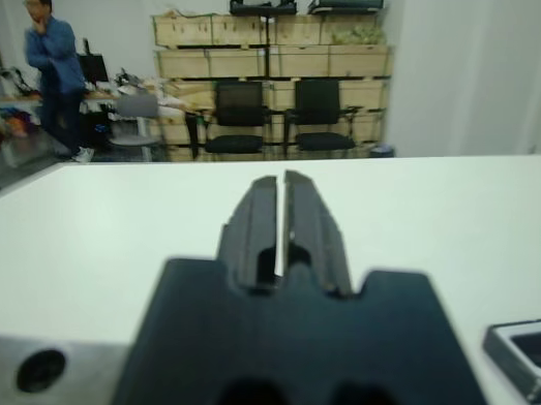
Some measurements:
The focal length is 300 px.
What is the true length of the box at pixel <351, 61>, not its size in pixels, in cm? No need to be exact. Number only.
49
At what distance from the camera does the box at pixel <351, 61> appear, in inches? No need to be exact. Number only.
104
